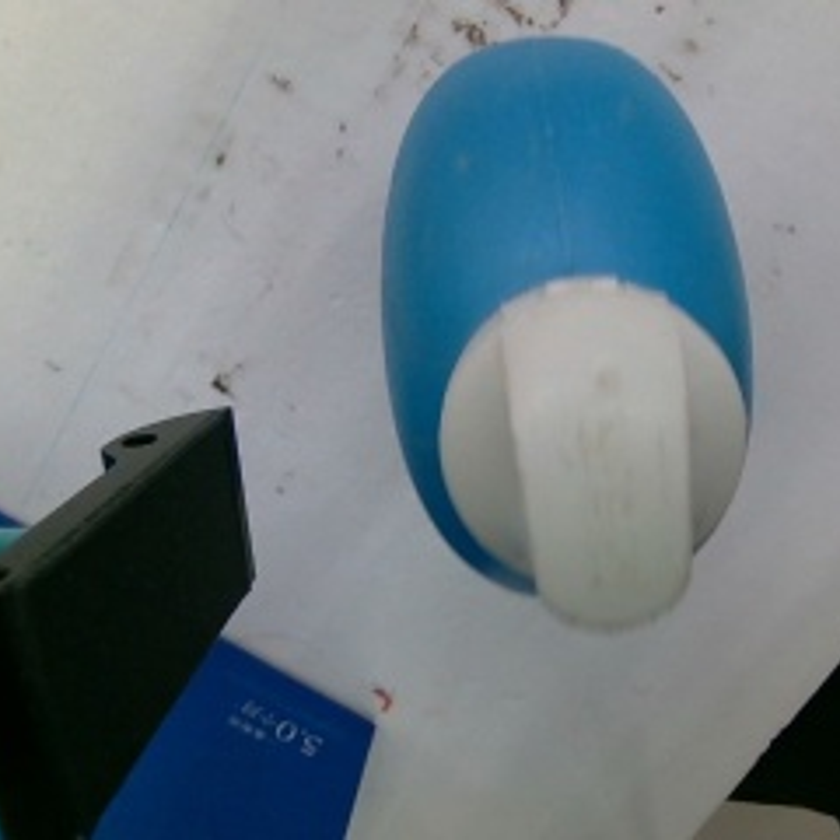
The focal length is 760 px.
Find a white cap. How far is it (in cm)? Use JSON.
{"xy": [593, 411], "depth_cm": 7.1}
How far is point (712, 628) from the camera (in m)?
0.298
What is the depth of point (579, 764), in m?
0.310
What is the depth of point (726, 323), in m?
0.097
